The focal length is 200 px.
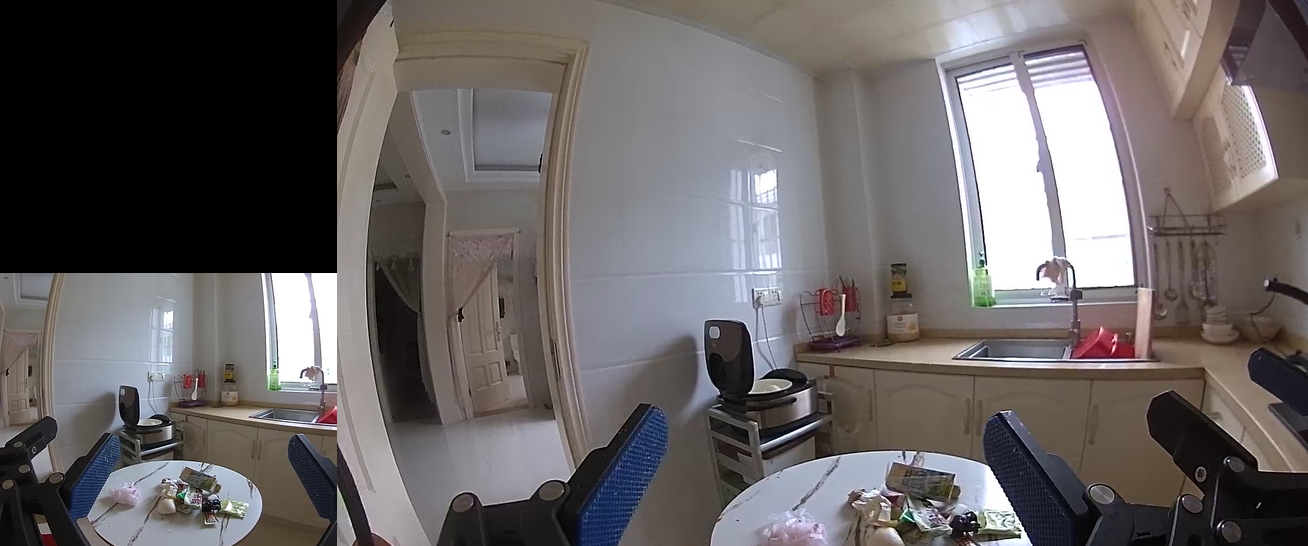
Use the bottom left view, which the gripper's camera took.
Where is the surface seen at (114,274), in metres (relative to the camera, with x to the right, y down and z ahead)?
(-0.499, -1.080, 1.352)

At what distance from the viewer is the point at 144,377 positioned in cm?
165.1

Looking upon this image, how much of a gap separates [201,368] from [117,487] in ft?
5.25

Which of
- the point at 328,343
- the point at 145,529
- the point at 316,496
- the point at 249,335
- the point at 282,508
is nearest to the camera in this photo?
the point at 316,496

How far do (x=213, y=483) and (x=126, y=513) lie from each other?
0.948 ft

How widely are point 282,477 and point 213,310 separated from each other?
5.404ft

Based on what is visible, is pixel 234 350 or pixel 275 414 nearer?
pixel 275 414

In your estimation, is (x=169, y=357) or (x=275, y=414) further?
(x=169, y=357)

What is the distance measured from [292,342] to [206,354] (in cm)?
86.5

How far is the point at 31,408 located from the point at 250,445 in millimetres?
3361

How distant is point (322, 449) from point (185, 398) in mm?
1231

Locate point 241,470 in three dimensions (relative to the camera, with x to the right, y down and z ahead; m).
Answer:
(0.505, 0.457, 1.341)

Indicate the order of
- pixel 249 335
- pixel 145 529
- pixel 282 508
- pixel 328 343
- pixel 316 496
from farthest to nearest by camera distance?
1. pixel 249 335
2. pixel 328 343
3. pixel 282 508
4. pixel 145 529
5. pixel 316 496

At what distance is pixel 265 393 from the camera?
168.5 cm

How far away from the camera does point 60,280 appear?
1.11 metres

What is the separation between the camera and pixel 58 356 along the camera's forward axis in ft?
3.96

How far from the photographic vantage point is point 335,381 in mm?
1268

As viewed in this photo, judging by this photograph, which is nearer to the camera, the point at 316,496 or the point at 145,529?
the point at 316,496

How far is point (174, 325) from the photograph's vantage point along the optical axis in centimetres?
179.7

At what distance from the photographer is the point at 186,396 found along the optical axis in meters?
1.82

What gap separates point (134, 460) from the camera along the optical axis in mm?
1397

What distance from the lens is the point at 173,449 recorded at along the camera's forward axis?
1548 millimetres

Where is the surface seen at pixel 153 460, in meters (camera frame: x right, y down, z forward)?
(-0.115, 0.374, 1.433)
